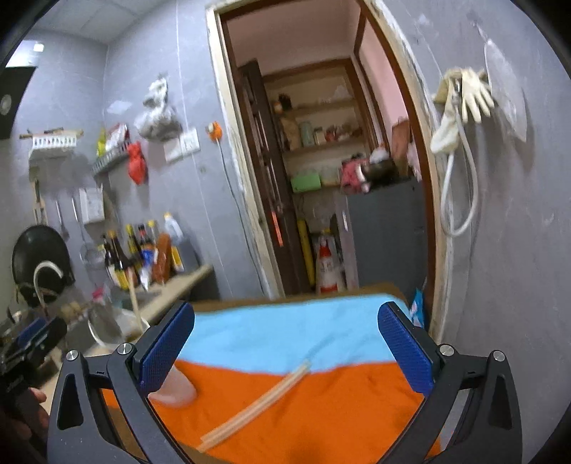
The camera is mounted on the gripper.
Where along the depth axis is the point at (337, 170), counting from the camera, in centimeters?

190.2 cm

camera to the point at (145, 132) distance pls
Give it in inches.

26.5 in

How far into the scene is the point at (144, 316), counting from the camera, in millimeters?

521 mm

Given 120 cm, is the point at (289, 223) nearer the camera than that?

nope

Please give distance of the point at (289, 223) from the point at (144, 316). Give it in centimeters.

123.2 cm

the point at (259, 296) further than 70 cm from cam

yep

